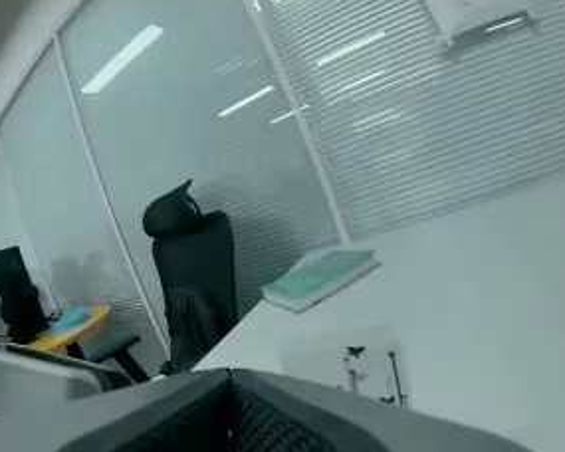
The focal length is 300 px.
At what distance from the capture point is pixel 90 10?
3.916ft

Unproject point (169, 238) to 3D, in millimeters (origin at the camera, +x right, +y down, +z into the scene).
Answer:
(-464, 54, 1171)

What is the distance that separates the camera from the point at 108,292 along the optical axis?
158.6cm

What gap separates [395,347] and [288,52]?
3.440 ft

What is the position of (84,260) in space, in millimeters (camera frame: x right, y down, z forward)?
(-1224, 221, 1605)

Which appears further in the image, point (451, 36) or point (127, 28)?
point (127, 28)

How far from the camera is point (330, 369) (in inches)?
8.43

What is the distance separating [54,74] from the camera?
1.37 metres

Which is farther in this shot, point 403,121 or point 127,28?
point 127,28

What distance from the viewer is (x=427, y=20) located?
81.7 centimetres

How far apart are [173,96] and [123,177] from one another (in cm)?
49.3

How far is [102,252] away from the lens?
152.4 cm

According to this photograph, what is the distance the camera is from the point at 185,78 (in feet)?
3.69

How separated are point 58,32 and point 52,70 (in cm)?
23.5

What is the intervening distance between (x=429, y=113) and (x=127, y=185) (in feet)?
4.35

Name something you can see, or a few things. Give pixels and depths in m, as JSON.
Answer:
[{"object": "card stand", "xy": [371, 369], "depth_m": 0.204}]

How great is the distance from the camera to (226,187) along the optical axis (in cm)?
118.2

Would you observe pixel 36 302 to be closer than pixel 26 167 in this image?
Yes
